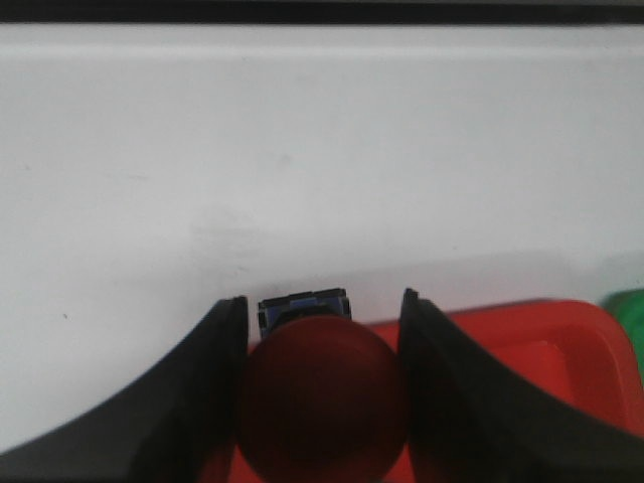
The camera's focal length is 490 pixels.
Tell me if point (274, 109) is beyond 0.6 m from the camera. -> No
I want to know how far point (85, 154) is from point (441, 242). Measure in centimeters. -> Approx. 20.8 cm
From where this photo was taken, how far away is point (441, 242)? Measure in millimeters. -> Approx. 298 mm
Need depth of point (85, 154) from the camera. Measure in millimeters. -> Approx. 269 mm
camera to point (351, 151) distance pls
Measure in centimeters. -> Approx. 30.0 cm
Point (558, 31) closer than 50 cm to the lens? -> Yes
